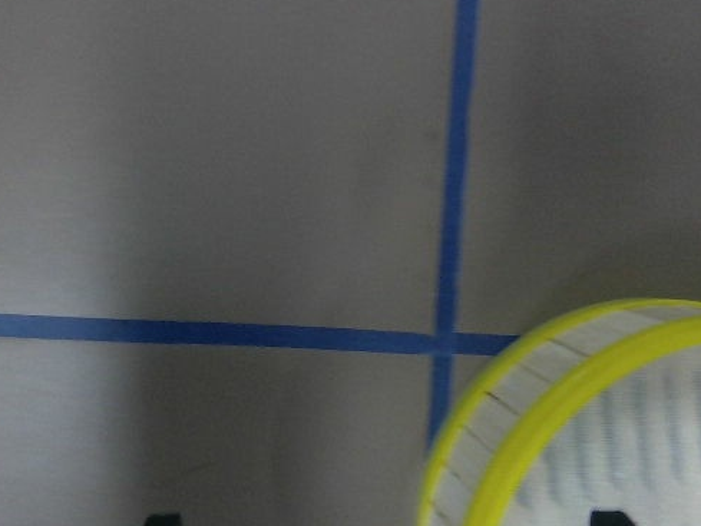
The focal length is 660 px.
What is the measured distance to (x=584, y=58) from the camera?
301 millimetres

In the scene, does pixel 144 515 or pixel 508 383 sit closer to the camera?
pixel 508 383

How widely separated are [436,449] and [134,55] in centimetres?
21.4

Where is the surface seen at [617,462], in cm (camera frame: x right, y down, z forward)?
(11.4, 8.6, 28.5)

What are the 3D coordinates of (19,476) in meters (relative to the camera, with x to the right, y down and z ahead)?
(-0.145, 0.094, 0.284)

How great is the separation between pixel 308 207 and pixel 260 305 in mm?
49

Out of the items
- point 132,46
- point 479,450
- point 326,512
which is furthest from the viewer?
point 326,512

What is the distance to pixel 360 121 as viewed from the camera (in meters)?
0.291

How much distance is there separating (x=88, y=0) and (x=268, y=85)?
81mm

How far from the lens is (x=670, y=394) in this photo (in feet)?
0.936

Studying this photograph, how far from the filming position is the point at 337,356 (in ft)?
0.974

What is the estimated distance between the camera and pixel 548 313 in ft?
1.006

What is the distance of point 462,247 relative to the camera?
300 mm

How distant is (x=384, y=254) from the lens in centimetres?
29.6

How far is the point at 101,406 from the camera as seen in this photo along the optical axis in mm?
286

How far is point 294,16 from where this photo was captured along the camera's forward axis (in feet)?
0.932

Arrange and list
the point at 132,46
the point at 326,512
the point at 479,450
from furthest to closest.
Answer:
1. the point at 326,512
2. the point at 132,46
3. the point at 479,450

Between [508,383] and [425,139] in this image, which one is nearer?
[508,383]

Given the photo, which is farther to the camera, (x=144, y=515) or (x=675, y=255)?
(x=675, y=255)

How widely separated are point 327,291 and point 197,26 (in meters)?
0.125

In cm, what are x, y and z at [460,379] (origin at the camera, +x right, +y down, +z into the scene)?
(5.1, 5.3, 30.4)

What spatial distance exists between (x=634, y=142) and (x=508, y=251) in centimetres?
7.6

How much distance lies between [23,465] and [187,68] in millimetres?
186
